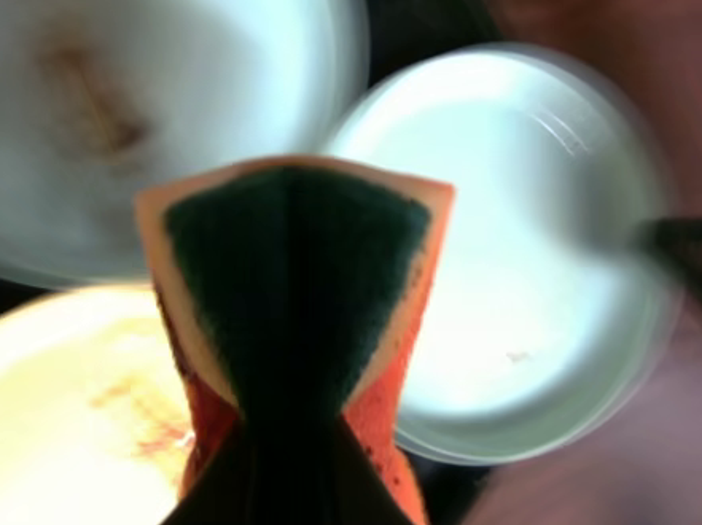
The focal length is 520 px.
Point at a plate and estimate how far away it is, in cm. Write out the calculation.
Location: (497, 120)
Opposite edges: (466, 52), (562, 444)
Span in the image = sqrt((562 - 466)^2 + (444 - 52)^2) = 404 px
Real span: about 18.3 cm
Depth = focal length * real span / span in the image = 520 * 18.3 / 404 = 23.6 cm
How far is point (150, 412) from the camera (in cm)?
18.8
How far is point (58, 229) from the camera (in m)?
0.183
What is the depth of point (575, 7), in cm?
29.6
